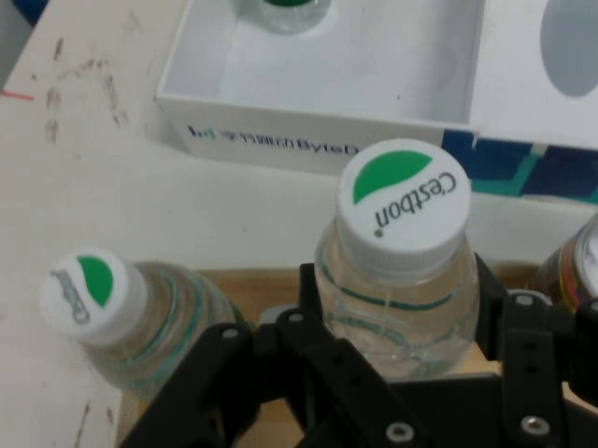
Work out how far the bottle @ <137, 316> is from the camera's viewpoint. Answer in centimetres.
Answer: 19.8 cm.
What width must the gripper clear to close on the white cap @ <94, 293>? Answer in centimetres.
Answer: 3.4 cm.
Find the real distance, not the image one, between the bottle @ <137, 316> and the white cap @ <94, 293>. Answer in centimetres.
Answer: 1.8 cm.
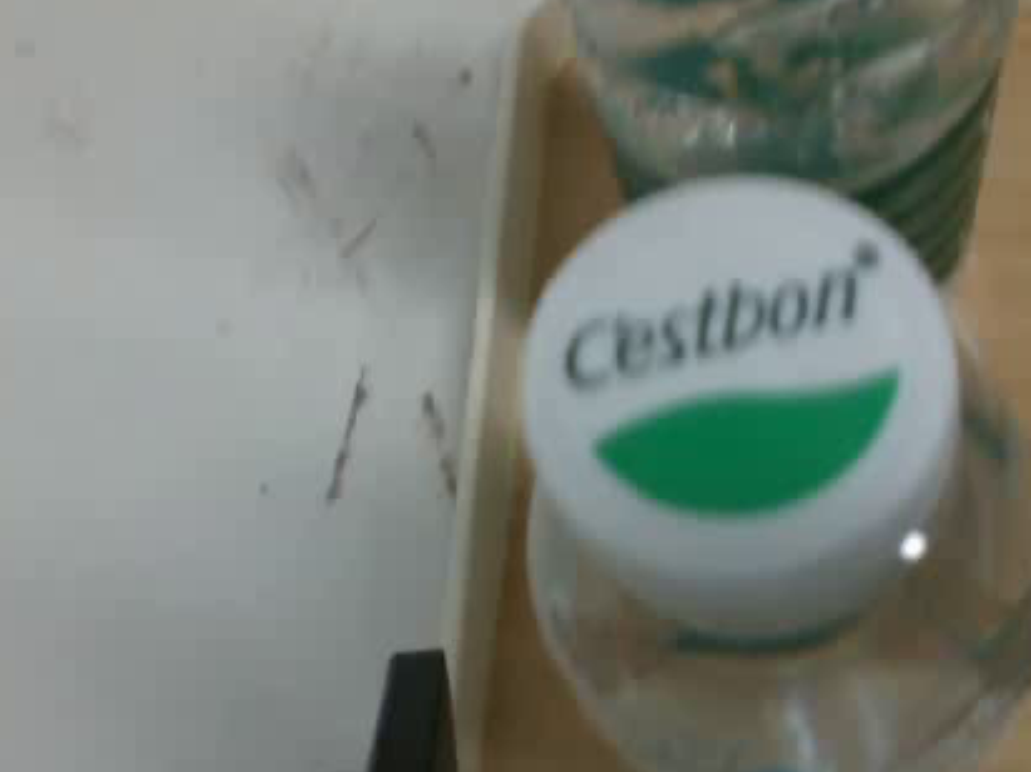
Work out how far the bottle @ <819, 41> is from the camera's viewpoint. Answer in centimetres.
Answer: 17.7 cm.
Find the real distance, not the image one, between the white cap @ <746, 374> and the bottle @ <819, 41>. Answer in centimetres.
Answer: 8.5 cm.
